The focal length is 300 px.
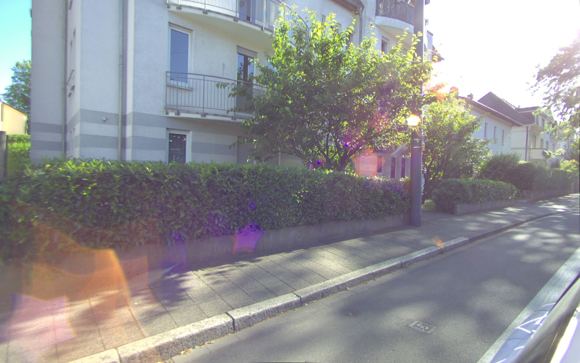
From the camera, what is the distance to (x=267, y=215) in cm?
509

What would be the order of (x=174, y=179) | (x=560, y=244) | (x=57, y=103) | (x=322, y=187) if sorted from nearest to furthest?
(x=174, y=179) < (x=322, y=187) < (x=560, y=244) < (x=57, y=103)

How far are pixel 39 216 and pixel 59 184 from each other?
37cm

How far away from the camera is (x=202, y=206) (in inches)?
170

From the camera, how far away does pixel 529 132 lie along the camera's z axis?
38.3 meters

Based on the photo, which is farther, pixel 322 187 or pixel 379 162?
pixel 379 162

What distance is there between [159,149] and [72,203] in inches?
199

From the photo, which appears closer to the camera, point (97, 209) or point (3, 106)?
point (97, 209)

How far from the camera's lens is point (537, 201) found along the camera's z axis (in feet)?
57.7

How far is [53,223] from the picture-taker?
127 inches

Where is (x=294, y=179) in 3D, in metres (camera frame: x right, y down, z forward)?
(0.15, 0.03, 5.38)

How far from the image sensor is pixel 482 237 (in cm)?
763

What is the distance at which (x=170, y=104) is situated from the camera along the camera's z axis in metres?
8.24

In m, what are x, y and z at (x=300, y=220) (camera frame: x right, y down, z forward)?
(0.26, 0.76, 5.67)

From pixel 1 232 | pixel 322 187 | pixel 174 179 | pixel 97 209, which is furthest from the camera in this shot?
pixel 322 187

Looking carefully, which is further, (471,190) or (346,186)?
(471,190)

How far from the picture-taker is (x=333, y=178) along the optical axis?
616 cm

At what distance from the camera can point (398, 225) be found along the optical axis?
787cm

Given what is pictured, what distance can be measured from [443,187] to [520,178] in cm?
1222

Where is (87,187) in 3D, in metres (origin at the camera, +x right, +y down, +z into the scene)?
(-2.24, 0.10, 3.38)

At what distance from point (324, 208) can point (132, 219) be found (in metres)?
3.48

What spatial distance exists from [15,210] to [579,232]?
1222 cm

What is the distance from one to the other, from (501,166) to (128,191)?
22.0 metres
